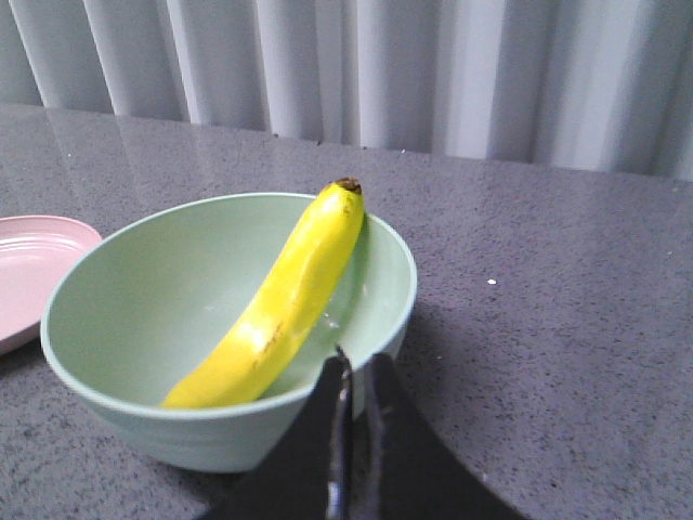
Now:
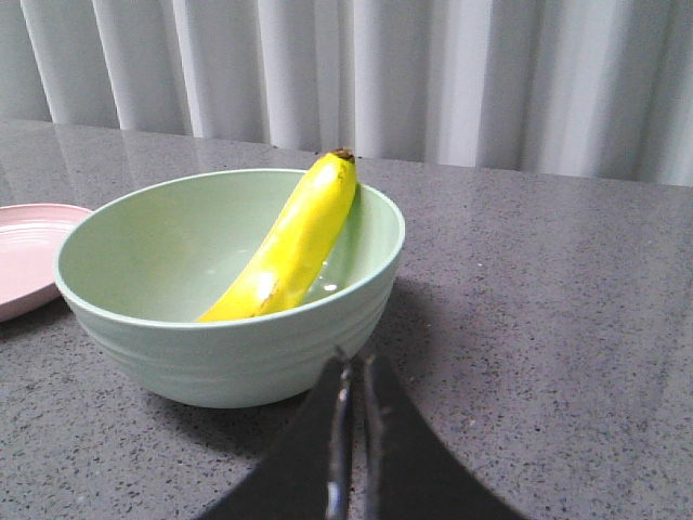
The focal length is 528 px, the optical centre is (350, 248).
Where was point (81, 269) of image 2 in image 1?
[73, 321]
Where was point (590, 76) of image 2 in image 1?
[610, 66]
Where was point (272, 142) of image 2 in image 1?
[272, 129]
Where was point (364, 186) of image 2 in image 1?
[372, 217]
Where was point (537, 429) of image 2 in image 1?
[553, 485]
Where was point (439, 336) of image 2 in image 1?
[450, 370]
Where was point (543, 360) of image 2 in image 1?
[559, 400]
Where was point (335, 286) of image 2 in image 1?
[340, 323]
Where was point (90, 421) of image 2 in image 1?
[90, 475]
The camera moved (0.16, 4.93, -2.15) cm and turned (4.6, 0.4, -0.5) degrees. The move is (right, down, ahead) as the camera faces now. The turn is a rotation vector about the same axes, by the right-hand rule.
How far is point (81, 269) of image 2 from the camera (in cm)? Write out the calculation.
Same point in image 1: (73, 321)
Lens distortion: small
With the camera's turn undone = (73, 321) rotated by (-4.6, -0.4, 0.5) degrees = (63, 363)
Parallax in y = 363 - 269 = 94 px
Pixels from centre = 363 - 248 = 115 px
Depth = (focal length * move down - pixels from centre * move ahead) / parallax = (528 * 4.93 - 115 * (-2.15)) / 94 = (2603.04 - (-247.25)) / 94 = 2850.29 / 94 = 30.3 cm
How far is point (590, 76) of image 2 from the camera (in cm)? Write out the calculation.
Same point in image 1: (610, 66)
Lens distortion: small
With the camera's turn undone = (610, 66) rotated by (-4.6, -0.4, 0.5) degrees = (601, 115)
Parallax in y = 115 - 76 = 39 px
Pixels from centre = 115 - 248 = -133 px
Depth = (focal length * move down - pixels from centre * move ahead) / parallax = (528 * 4.93 - (-133) * (-2.15)) / 39 = (2603.04 - 285.95) / 39 = 2317.09 / 39 = 59.4 cm
